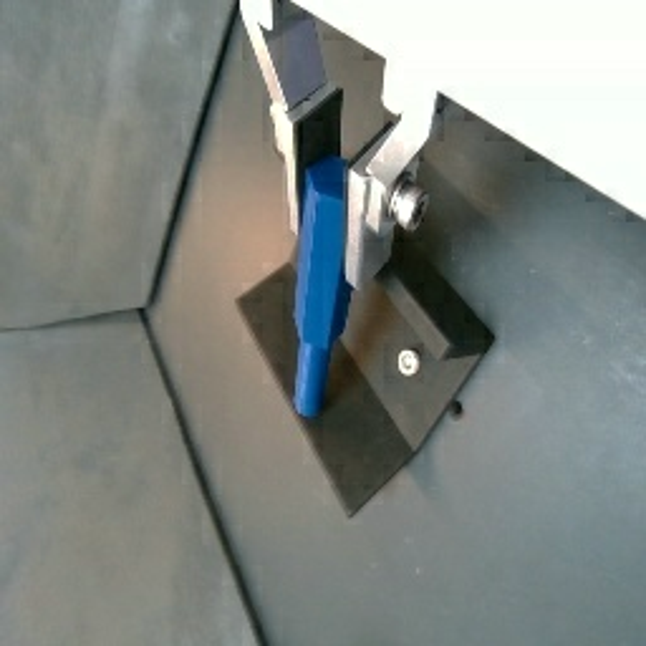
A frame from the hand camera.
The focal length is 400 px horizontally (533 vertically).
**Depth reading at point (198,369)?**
34.8 cm

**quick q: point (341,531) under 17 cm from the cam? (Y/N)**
N

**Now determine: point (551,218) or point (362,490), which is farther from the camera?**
point (362,490)

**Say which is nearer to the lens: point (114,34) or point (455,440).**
point (455,440)

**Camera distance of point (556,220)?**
15.8 cm

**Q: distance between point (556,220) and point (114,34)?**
33.4 cm

